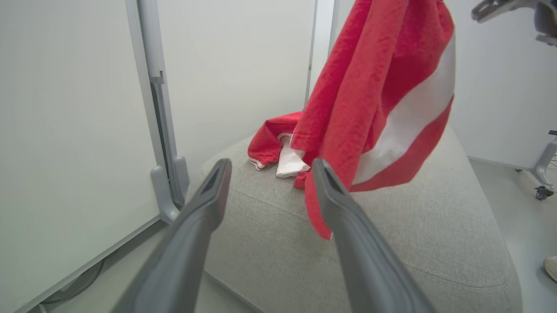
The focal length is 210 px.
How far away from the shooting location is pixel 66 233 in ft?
1.458

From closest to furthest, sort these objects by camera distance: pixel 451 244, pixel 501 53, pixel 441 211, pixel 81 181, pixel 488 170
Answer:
pixel 451 244, pixel 441 211, pixel 81 181, pixel 501 53, pixel 488 170

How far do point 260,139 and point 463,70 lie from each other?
3.605 ft

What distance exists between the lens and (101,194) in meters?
0.495

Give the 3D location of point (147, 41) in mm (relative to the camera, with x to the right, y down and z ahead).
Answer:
(-326, -270, 513)

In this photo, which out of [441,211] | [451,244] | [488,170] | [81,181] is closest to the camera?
[451,244]

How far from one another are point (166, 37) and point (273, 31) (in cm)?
52.6

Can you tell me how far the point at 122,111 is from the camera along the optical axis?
1.633 ft

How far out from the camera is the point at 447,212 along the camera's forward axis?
0.300 metres

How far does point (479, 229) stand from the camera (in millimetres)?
278

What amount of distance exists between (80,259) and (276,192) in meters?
0.524

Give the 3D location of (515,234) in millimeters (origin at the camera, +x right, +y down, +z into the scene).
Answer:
(791, 285, 666)

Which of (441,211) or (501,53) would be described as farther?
(501,53)

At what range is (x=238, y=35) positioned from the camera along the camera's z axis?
0.761 m

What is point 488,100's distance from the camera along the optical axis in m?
0.949

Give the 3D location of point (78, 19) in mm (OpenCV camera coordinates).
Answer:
(-385, -251, 383)

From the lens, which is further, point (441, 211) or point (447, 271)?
point (441, 211)

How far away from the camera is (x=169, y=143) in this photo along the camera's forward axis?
2.094ft

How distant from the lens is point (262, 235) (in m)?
0.330

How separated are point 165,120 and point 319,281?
0.564 meters

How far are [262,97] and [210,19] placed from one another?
410 millimetres

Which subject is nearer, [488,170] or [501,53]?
[501,53]

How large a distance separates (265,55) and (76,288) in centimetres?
99.4
